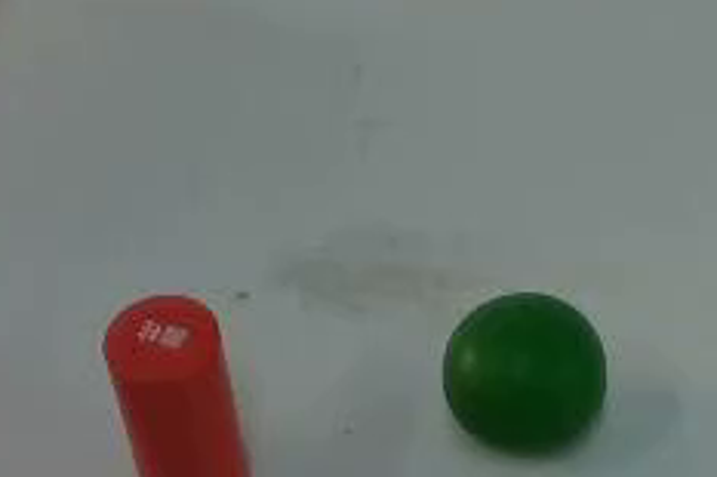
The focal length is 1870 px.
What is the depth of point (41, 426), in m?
0.51
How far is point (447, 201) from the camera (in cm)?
57.1
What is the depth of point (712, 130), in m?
0.59
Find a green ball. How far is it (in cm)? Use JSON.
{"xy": [527, 355], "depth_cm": 48.1}
